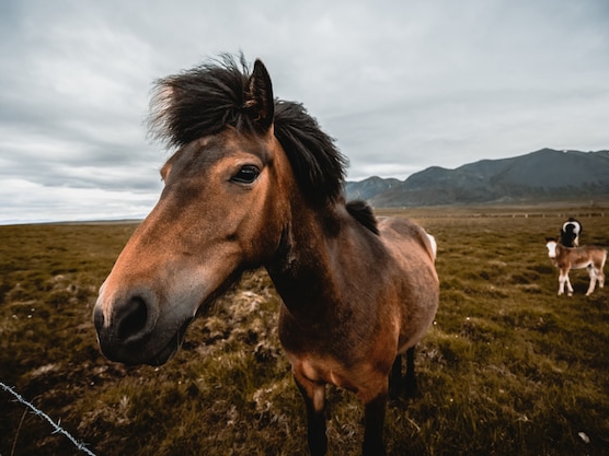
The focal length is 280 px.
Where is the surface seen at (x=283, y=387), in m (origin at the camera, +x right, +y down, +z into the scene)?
(-0.35, 2.63, 4.55)

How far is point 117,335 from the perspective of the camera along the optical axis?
4.35 feet

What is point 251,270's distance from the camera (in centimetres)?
210

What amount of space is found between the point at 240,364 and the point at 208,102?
15.8 feet

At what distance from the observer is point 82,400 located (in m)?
4.55

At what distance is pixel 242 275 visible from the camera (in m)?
2.05

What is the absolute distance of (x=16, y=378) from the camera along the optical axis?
506 centimetres

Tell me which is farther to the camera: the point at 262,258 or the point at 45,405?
the point at 45,405

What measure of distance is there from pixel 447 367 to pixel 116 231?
148 feet

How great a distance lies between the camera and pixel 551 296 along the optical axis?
29.6ft

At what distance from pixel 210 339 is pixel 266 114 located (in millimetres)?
5999

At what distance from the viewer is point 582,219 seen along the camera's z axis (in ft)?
142

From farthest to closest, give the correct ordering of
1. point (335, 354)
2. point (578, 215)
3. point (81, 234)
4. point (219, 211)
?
point (578, 215), point (81, 234), point (335, 354), point (219, 211)

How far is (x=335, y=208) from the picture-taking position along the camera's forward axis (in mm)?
2751

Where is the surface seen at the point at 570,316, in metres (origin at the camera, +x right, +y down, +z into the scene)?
(7.08, 2.36, 7.34)

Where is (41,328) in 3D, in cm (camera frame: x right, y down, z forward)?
(-660, 252, 695)

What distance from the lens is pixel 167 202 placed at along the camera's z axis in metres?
1.63

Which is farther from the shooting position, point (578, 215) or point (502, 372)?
point (578, 215)

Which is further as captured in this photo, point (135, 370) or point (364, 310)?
point (135, 370)

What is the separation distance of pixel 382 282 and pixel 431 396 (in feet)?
9.03

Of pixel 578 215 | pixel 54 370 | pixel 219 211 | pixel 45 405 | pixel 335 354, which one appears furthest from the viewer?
pixel 578 215

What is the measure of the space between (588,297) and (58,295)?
1719 centimetres

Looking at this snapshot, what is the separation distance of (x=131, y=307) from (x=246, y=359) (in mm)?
4663
